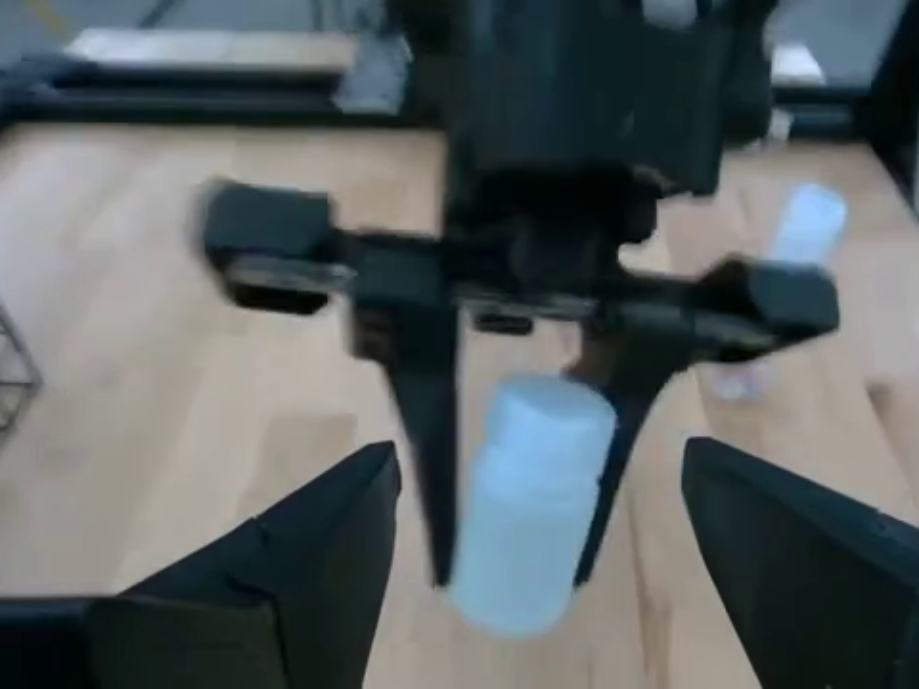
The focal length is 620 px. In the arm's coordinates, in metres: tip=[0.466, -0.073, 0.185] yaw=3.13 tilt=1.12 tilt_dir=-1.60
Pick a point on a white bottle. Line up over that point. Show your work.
White bottle: pixel (525, 496)
Going straight down, the gripper lands at: (521, 596)
Gap right in the picture ≈ 0.000 m
Gap up in the picture ≈ 0.014 m
Picture right, in the arm's axes = (cos(yaw), sin(yaw)) = (cos(3.13), sin(3.13)) = (-1.000, 0.012)
Picture up, in the arm's axes = (-sin(yaw), cos(yaw)) = (-0.012, -1.000)
Move = gap right × picture right + gap up × picture up = 0.000 × (-1.000, 0.012) + 0.014 × (-0.012, -1.000) = (0.000, -0.014) m
Goal = tip + move = (0.466, -0.073) + (0.000, -0.014) = (0.466, -0.087) m
Length of the move = √(0.000² + (-0.014)²) = 0.014 m
Lined up before moving (within 0.02 m)? 0.014 < 0.02, so yes
